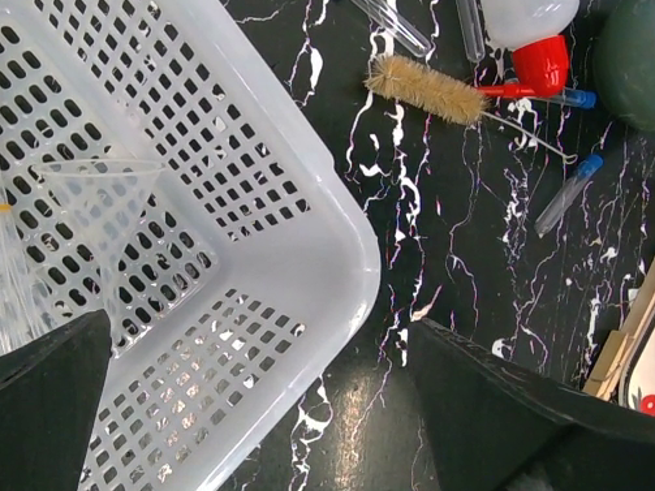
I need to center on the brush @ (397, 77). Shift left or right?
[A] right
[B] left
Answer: [A]
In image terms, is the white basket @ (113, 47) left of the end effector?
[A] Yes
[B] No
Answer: [A]
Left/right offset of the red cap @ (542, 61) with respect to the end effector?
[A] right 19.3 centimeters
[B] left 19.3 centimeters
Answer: [A]
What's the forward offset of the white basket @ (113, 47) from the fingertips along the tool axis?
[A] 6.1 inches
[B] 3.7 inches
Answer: [A]
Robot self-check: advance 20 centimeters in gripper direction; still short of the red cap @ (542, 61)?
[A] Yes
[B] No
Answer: [A]
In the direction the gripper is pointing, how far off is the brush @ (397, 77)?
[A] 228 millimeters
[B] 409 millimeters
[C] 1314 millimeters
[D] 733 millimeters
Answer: [A]
